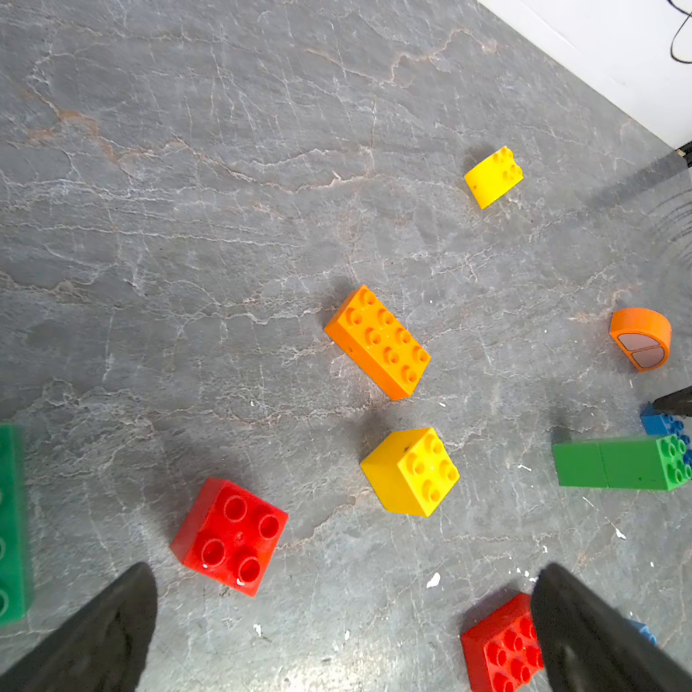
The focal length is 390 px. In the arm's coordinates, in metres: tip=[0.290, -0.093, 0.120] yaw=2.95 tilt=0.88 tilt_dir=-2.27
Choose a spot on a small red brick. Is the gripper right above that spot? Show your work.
Small red brick: at (229, 533)
Spot straight below the gripper: (254, 536)
Gap right in the image ≈ -0.010 m
Gap up in the image ≈ 0.001 m
Image right, in the arm's axes = (cos(yaw), sin(yaw)) = (cos(2.95), sin(2.95)) = (-0.982, 0.190)
Image up, in the arm's axes = (-sin(yaw), cos(yaw)) = (-0.190, -0.982)
Move = gap right · image right + gap up · image up = -0.010 · (-0.982, 0.190) + 0.001 · (-0.190, -0.982) = (0.010, -0.003) m
Target = tip + move = (0.290, -0.093) + (0.010, -0.003) = (0.300, -0.096) m
Distance to move = √(0.010² + (-0.003)²) = 0.010 m
Lined up (within 0.02 m)? 0.010 < 0.02, so yes
